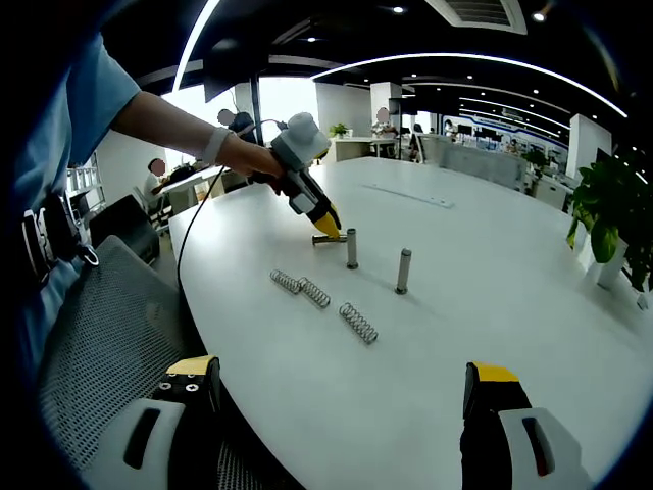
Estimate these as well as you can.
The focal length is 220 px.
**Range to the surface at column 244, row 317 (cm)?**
23.8

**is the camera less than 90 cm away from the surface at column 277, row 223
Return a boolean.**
true

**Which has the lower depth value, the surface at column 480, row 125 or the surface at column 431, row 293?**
surface at column 431, row 293

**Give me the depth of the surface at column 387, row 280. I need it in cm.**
28.1

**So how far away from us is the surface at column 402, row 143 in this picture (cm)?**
342.5

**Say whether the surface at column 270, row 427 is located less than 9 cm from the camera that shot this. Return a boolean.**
false

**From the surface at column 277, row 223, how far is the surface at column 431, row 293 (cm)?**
34.6

